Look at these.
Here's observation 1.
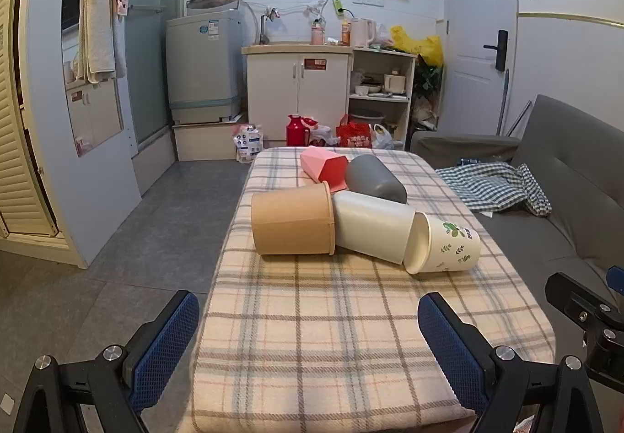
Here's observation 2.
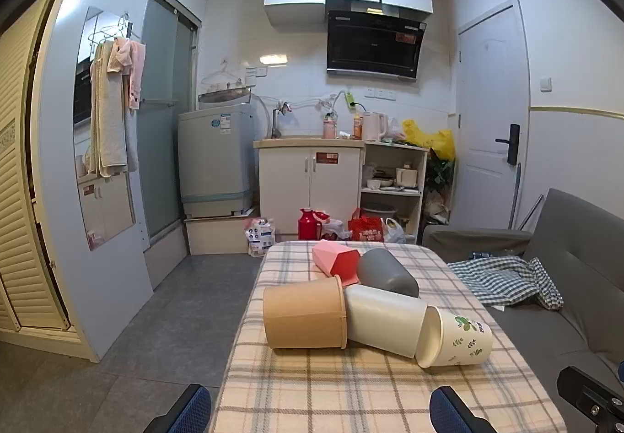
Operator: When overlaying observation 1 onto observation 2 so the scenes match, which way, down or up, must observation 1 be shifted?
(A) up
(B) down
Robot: B
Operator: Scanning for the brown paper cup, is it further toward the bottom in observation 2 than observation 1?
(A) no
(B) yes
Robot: B
